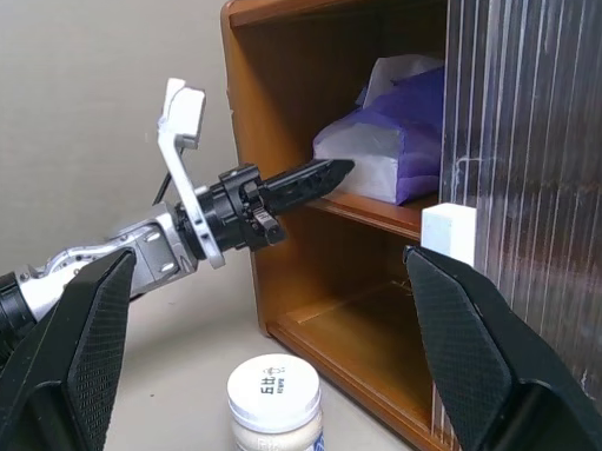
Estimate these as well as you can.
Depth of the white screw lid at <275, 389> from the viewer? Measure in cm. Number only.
25.8
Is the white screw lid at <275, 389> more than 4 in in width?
No
